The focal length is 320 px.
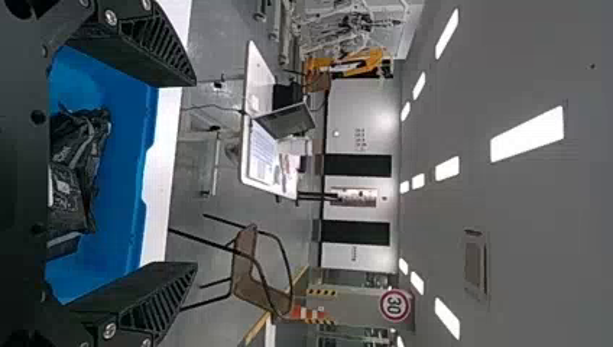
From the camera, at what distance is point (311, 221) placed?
361.90 inches

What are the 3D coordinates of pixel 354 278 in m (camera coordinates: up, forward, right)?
(-3.347, 9.855, 1.366)

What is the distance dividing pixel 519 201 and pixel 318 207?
7123 millimetres

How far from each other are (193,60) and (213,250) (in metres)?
1.504

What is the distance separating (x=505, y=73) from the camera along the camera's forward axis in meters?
3.415

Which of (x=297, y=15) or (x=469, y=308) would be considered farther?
(x=297, y=15)

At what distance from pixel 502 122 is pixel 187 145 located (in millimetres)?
3264

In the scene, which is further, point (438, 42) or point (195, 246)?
point (438, 42)

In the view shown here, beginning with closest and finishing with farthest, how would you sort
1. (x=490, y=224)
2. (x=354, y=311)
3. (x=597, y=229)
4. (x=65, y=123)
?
(x=65, y=123) → (x=597, y=229) → (x=490, y=224) → (x=354, y=311)

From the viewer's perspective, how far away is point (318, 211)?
9857mm

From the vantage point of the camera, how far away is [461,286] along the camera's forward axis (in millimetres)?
4476

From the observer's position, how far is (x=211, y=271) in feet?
8.519

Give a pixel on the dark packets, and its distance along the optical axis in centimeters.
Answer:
(77, 174), 37.5 centimeters

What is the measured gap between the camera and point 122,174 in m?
0.438

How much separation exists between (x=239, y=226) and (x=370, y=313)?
20.944ft

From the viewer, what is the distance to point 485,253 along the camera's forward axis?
3732 millimetres

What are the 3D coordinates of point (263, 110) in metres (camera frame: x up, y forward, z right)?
(0.289, 1.480, -0.224)

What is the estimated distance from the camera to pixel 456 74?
5.081 metres
